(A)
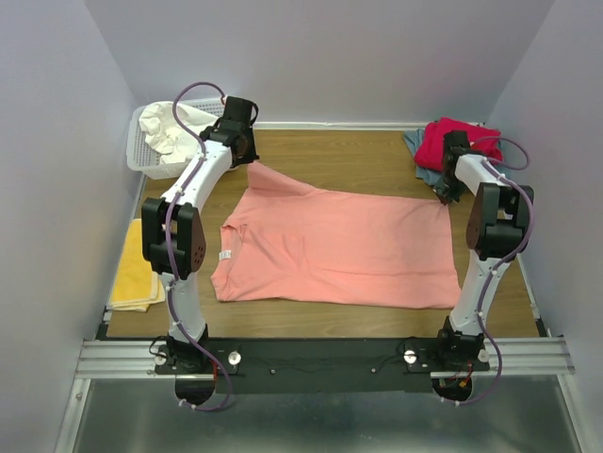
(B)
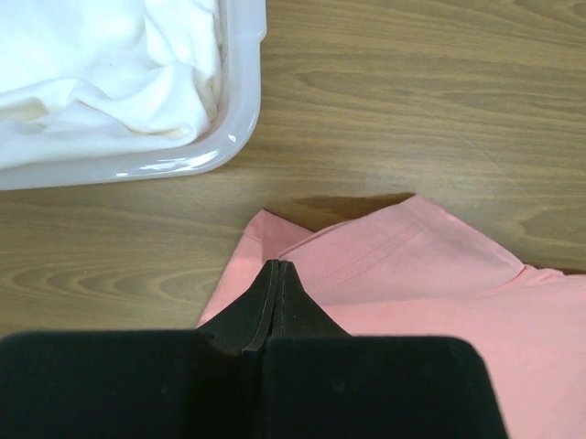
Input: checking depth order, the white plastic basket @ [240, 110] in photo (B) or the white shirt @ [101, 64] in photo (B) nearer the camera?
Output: The closer one is the white plastic basket.
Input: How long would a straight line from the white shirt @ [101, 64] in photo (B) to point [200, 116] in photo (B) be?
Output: About 12.0 centimetres, straight-line.
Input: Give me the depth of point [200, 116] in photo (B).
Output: Somewhere near 17.3 centimetres.
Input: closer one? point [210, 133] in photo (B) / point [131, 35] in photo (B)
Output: The nearer one is point [210, 133] in photo (B).
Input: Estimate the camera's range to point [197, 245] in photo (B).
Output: The depth is 28.2 centimetres.
